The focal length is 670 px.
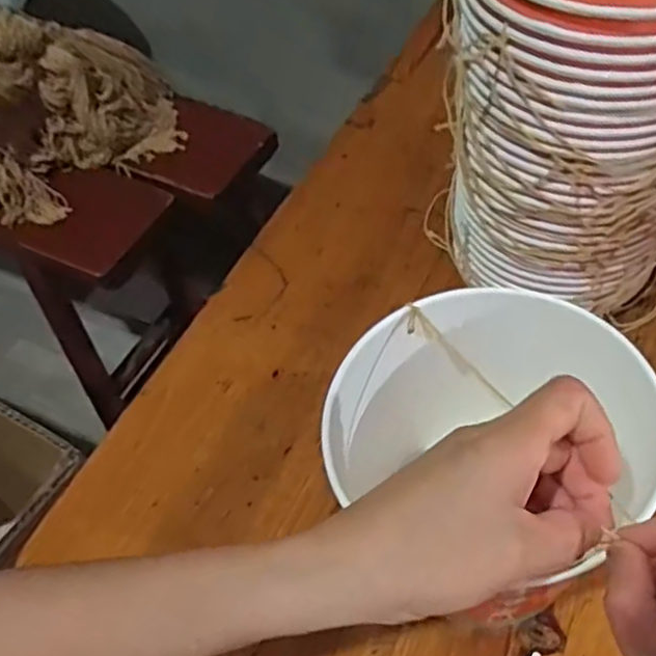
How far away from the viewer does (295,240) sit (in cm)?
59.7

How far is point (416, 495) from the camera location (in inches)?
8.84

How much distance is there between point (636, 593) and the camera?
9.06 inches

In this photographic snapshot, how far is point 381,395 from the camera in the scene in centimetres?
37.5

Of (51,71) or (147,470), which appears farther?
(51,71)

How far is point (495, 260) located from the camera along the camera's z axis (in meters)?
0.495

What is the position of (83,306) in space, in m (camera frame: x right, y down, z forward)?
(-0.472, -0.022, 1.490)

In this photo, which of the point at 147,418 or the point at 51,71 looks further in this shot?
the point at 51,71

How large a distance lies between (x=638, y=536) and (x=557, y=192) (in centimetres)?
24.2

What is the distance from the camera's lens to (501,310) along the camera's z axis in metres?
0.354

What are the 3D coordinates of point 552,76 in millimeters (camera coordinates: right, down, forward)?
(126, -133, 380)

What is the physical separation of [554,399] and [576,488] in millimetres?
49

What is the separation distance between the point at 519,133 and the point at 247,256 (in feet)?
0.836

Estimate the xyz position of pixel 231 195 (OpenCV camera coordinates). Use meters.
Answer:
(-0.120, -0.171, 1.023)

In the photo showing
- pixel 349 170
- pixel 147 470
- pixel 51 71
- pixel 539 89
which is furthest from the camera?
pixel 51 71

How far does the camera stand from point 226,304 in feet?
1.821

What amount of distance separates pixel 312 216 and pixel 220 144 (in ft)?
1.460

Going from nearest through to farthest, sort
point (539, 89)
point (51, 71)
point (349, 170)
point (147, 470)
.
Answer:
point (539, 89)
point (147, 470)
point (349, 170)
point (51, 71)

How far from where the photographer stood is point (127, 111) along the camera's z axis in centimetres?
99.7

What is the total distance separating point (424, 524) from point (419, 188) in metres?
0.435

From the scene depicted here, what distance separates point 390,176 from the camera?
623 millimetres

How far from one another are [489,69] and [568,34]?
0.048 meters
